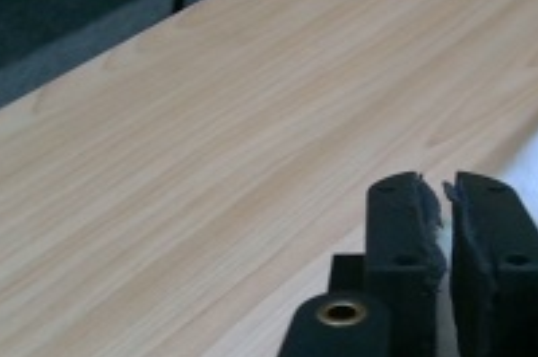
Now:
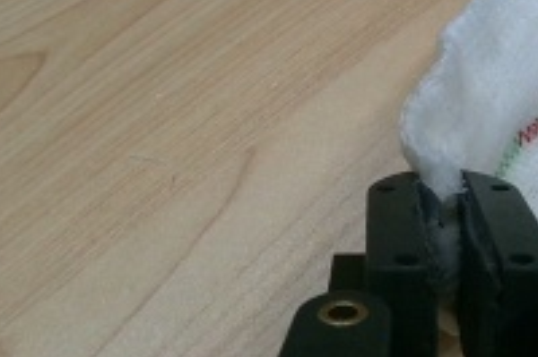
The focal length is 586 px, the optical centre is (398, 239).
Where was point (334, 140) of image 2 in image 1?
out of view
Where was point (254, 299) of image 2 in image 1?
out of view
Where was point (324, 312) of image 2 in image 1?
on the gripper
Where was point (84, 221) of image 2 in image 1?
out of view
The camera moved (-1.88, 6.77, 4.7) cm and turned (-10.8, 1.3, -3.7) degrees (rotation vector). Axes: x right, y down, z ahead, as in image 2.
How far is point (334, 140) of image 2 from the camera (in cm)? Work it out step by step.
Match in image 1: out of view, so can't triangulate
Estimated depth ≈ 13.7 cm
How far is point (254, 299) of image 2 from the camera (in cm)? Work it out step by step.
Match in image 1: out of view, so can't triangulate
Estimated depth ≈ 12.0 cm
